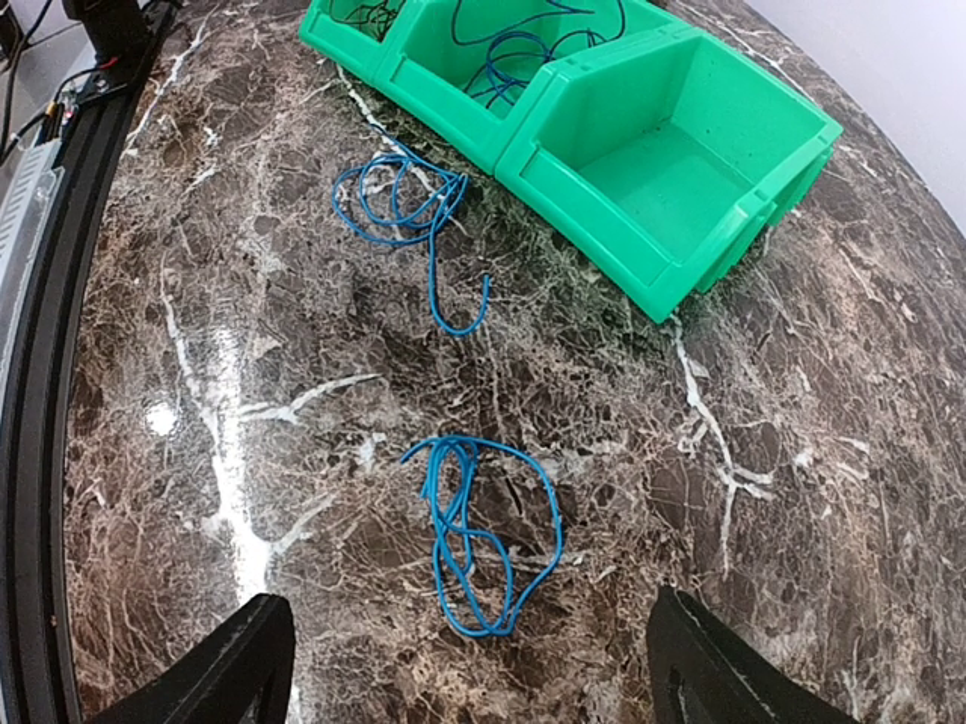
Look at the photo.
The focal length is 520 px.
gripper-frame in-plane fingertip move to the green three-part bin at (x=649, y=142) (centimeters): right by 12 / up by 9
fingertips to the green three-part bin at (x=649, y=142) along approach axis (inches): 12
